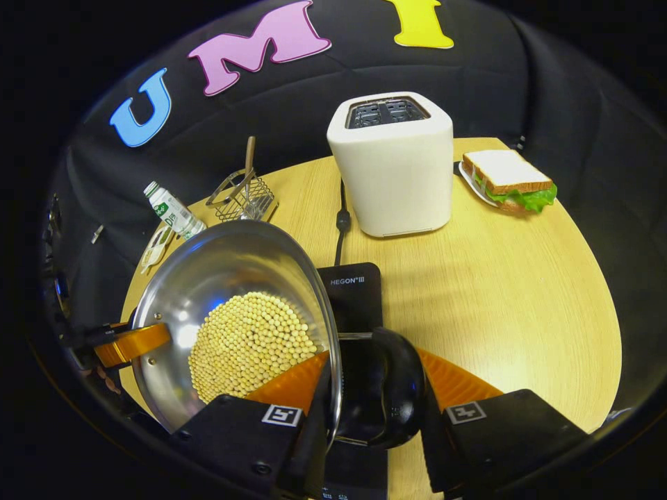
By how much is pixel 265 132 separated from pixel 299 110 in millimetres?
125

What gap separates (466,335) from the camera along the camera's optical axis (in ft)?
0.590

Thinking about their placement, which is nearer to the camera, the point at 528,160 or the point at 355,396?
the point at 355,396

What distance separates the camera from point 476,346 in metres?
0.167

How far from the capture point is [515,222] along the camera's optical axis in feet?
0.747

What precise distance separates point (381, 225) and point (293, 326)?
0.551 ft

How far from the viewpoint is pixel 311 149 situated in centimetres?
62.1

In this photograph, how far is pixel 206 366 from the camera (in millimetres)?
189

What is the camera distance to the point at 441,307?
0.686 ft

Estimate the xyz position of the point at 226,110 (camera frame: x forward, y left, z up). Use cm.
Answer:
(48.3, 34.2, 46.3)

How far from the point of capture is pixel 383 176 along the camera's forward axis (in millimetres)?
201

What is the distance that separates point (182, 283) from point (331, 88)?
0.601m

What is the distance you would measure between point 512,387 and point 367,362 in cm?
15.5

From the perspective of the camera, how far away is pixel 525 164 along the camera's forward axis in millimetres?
218

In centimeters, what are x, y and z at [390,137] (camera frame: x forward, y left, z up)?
(16.4, -4.4, 11.0)

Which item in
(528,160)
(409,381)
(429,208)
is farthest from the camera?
(528,160)

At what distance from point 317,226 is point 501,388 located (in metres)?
0.353

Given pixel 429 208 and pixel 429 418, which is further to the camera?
pixel 429 208

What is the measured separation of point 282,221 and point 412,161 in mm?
279

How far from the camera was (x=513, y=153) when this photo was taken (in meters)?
0.244

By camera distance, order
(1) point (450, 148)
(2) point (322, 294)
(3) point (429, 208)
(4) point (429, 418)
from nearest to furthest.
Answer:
(4) point (429, 418) → (2) point (322, 294) → (1) point (450, 148) → (3) point (429, 208)

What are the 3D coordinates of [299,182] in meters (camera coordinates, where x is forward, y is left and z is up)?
(0.472, 0.080, 0.169)

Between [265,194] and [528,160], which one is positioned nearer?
[265,194]
